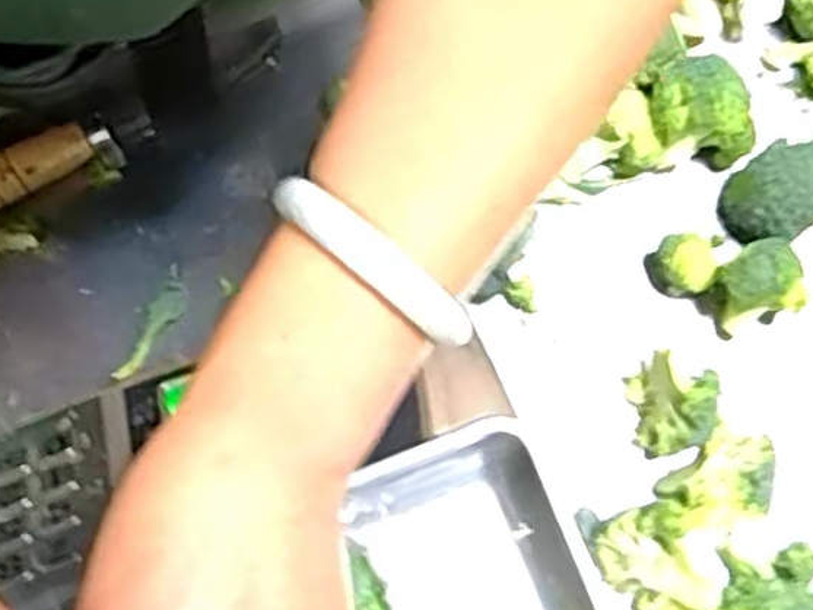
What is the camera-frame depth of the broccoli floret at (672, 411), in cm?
48.9
